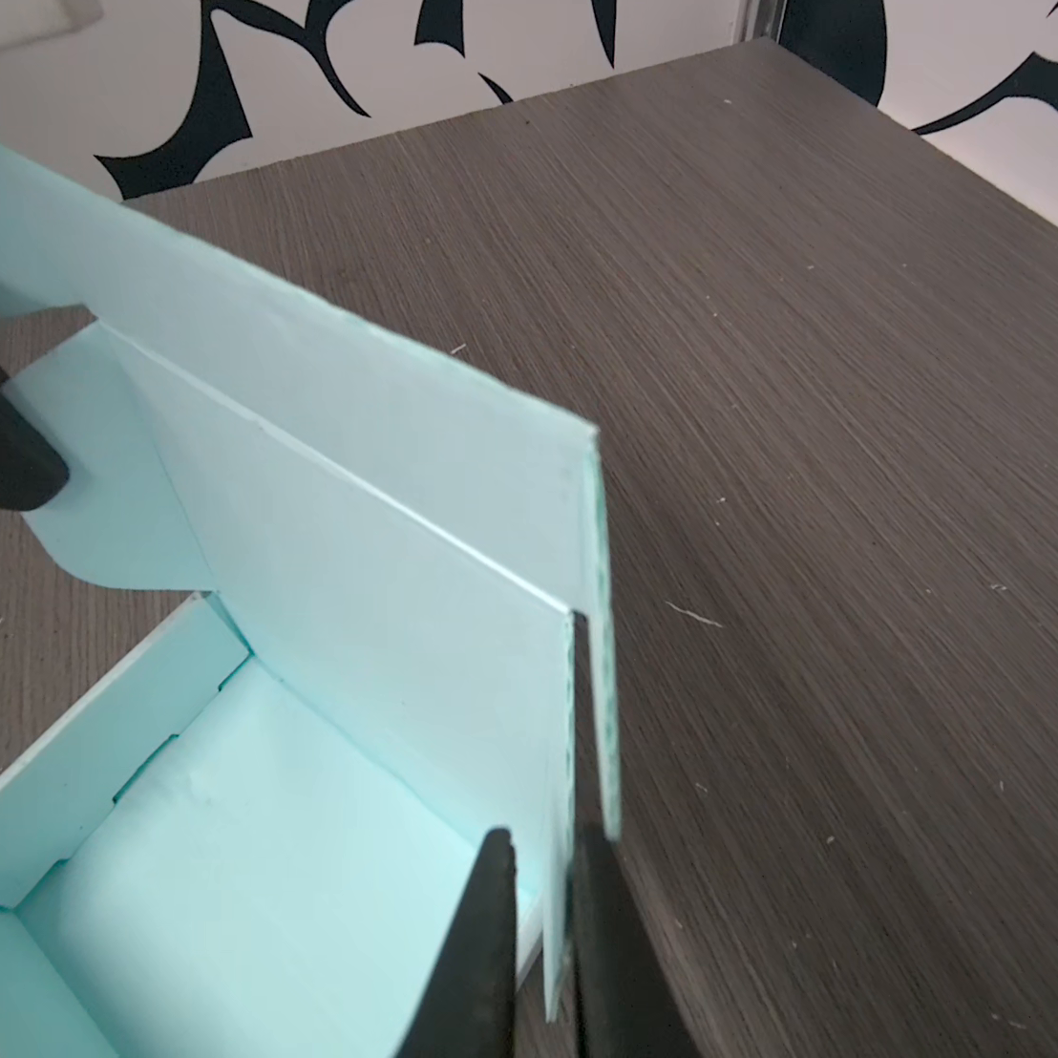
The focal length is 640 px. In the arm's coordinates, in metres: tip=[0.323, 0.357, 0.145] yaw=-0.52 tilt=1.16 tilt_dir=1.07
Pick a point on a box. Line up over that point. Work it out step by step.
Box: at (196, 884)
Spot straight below the gripper: (553, 961)
Offset right in the image ≈ -0.115 m
Offset up in the image ≈ 0.020 m
Image right, in the arm's axes = (cos(yaw), sin(yaw)) = (cos(-0.52), sin(-0.52)) = (0.868, -0.497)
Image up, in the arm's axes = (-sin(yaw), cos(yaw)) = (0.497, 0.868)
Move = offset right × image right + offset up × image up = -0.115 × (0.868, -0.497) + 0.020 × (0.497, 0.868) = (-0.090, 0.075) m
Target = tip + move = (0.323, 0.357) + (-0.090, 0.075) = (0.233, 0.432) m
Distance to move = √((-0.090)² + 0.075²) = 0.117 m
Lined up before the move (within 0.02 m)? 0.117 ≥ 0.02, so no
